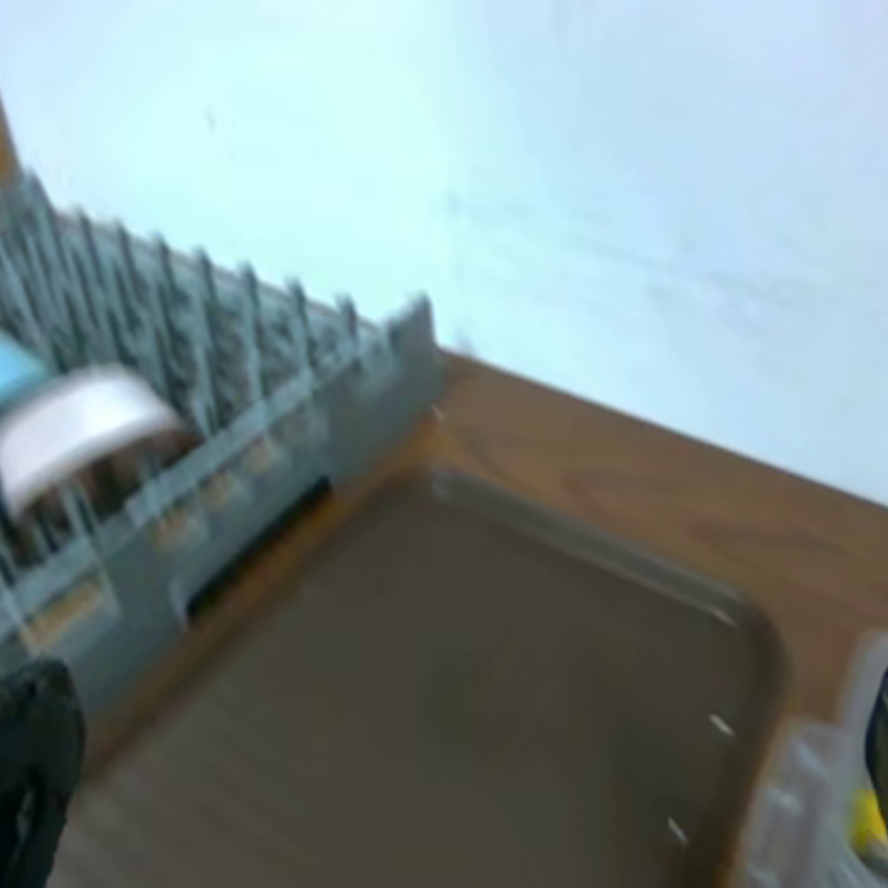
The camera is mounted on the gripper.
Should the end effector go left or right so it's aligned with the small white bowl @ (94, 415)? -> Left.
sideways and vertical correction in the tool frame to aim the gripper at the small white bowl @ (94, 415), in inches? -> 8.6 inches left / 4.3 inches down.
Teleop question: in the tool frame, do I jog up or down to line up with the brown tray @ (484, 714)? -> Down.
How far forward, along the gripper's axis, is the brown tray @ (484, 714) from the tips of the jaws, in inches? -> 10.8 inches.
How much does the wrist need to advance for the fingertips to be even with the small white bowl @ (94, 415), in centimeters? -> 35.5 centimeters.
